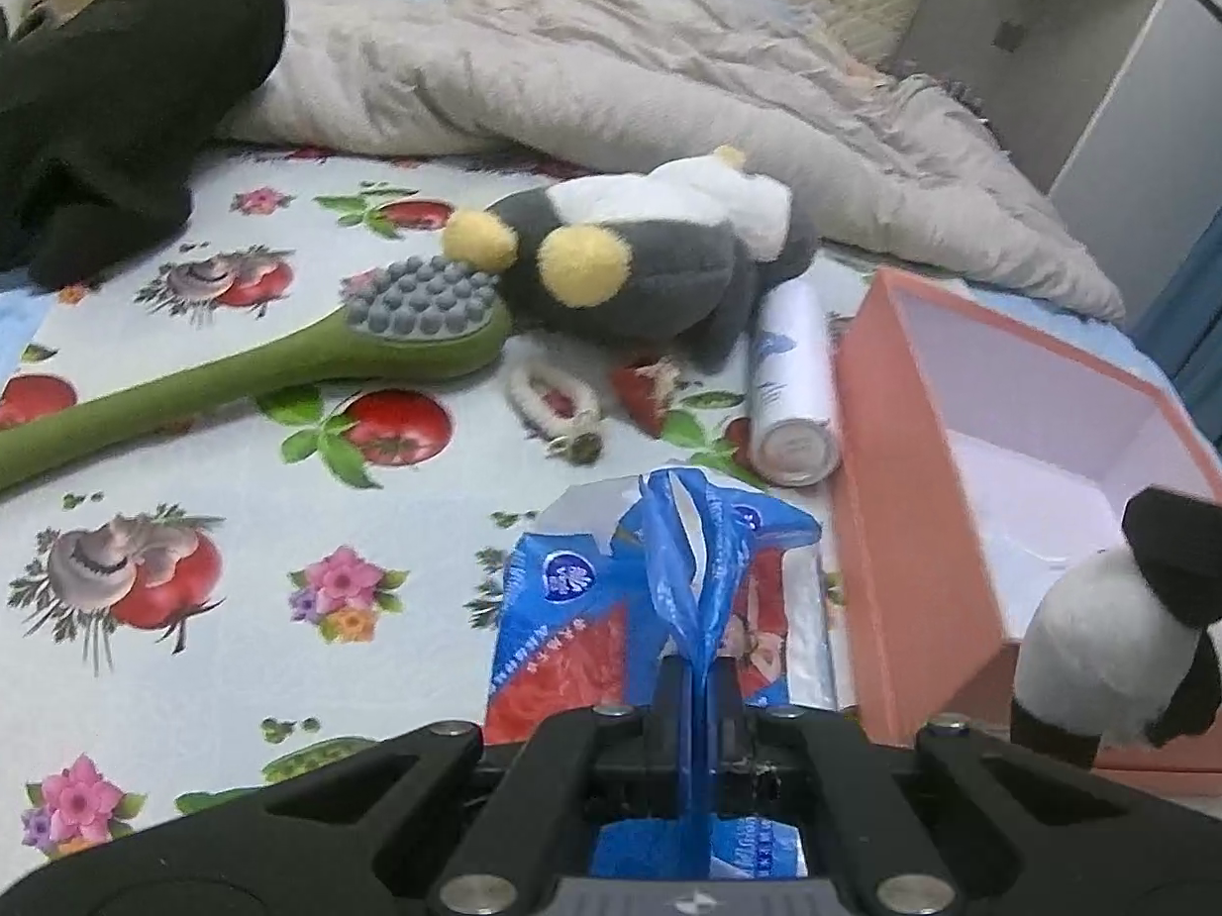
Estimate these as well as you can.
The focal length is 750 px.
direct distance the green massage brush @ x=207, y=386–the red packet @ x=648, y=381 (centimetres):
28
direct distance the white spray can @ x=791, y=396–the grey penguin plush @ x=643, y=262 (centimetres):
13
direct distance the pink box @ x=910, y=515–the grey duvet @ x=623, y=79 (centimetres):
57
the green massage brush camera range (centimetres):
35
the white spray can width (centimetres):
6
